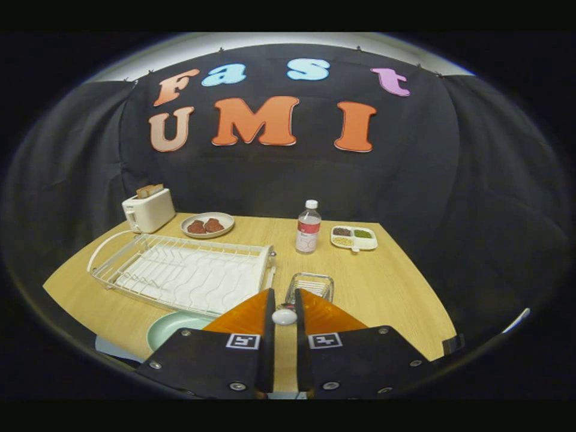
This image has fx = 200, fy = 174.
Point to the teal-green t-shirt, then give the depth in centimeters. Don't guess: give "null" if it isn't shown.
null
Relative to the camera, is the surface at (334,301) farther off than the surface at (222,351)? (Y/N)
Y
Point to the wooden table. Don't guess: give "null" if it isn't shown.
(393,282)
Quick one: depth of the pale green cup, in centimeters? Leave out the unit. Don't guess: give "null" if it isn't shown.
null
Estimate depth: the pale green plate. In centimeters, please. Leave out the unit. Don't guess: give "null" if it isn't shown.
25.2
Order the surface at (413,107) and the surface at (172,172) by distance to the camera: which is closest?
surface at (413,107)
